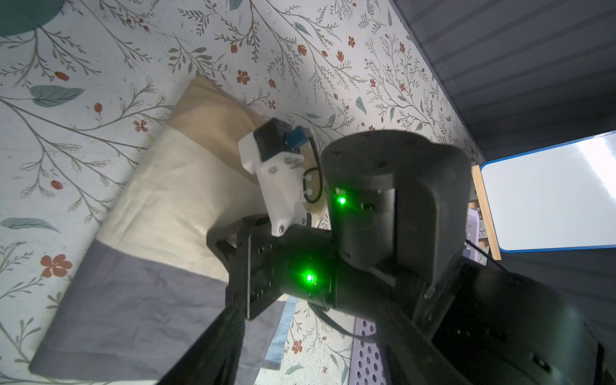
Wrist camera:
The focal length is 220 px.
Work out how far the spot at pixel <168, 252> is from the camera's viewpoint. Report lengths in centimeters.
about 22.2 cm

Work out how far the spot at pixel <158, 67> is from the camera's viewpoint. Report lengths in centimeters.
about 22.3 cm

Work out how far the spot at pixel <112, 301> is from the camera's viewpoint. Report lengths in centimeters.
about 20.3 cm

Work out how far the spot at pixel <113, 110> is from the camera's viewpoint. Report lengths in centimeters.
about 20.4 cm

Work out how far the spot at pixel <497, 274> is from the camera's viewpoint. Report lengths in centimeters.
about 11.3 cm

Work out how far the spot at pixel <184, 251> is from the camera's viewpoint. Report lengths in centimeters.
about 22.9 cm

At what distance from the camera does the spot at pixel <114, 106> appear in centimeters?
about 20.4 cm

